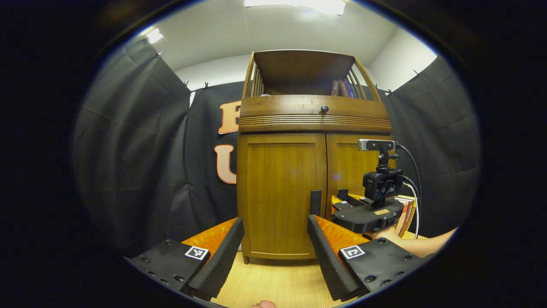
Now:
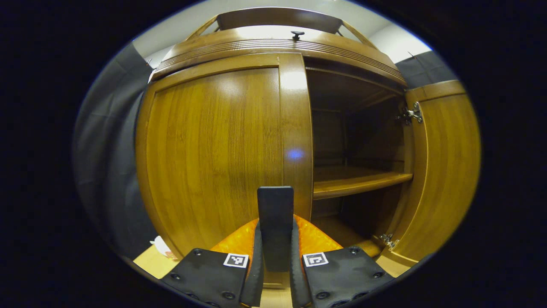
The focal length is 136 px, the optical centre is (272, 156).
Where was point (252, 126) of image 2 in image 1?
[304, 170]
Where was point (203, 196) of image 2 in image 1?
[281, 198]
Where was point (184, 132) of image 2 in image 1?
[273, 171]
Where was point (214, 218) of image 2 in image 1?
[284, 209]
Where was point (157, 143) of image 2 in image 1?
[254, 174]
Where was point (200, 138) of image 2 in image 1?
[281, 174]
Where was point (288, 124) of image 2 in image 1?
[318, 170]
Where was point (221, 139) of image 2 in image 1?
[291, 175]
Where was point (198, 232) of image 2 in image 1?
[272, 217]
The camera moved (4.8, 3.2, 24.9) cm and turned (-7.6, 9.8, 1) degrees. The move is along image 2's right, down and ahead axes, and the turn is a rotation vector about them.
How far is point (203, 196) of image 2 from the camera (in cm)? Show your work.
In image 1: (281, 198)
Lens distortion: too large to triangulate
Depth by eye ≈ 15.3 cm
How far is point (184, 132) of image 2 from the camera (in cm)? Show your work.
In image 1: (273, 171)
Lens distortion: too large to triangulate
Depth by eye ≈ 15.0 cm
